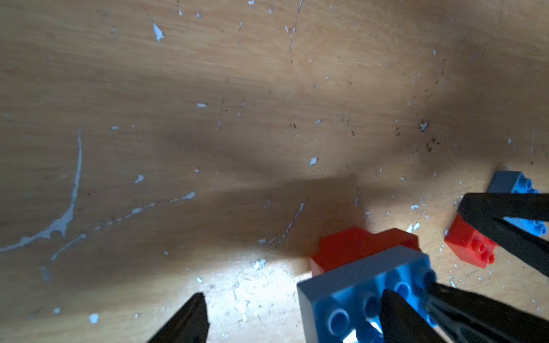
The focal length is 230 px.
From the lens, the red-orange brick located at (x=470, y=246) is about 0.172 m away.
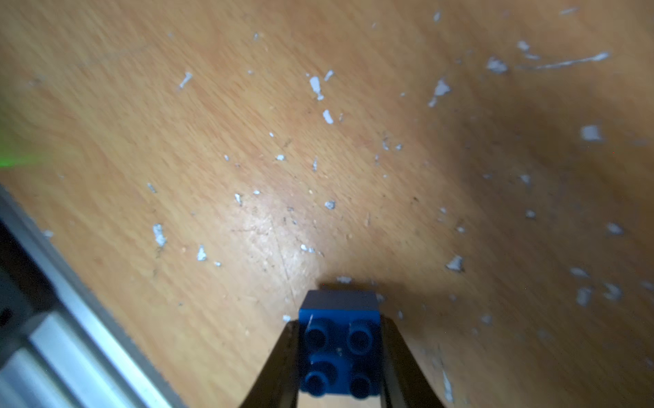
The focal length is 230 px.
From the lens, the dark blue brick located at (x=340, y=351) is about 0.086 m away.
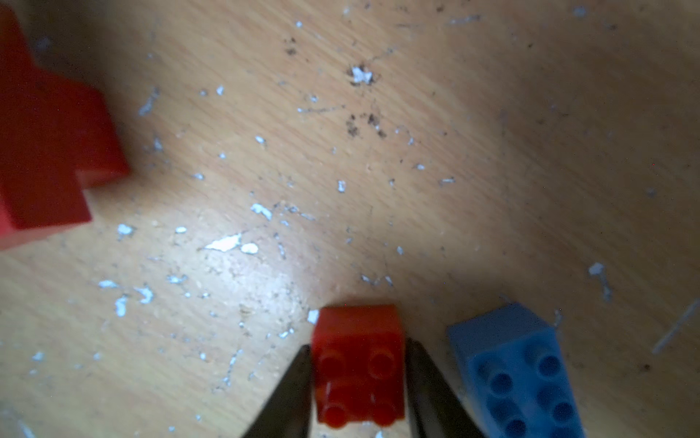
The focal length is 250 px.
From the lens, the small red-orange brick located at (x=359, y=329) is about 0.082 m away.
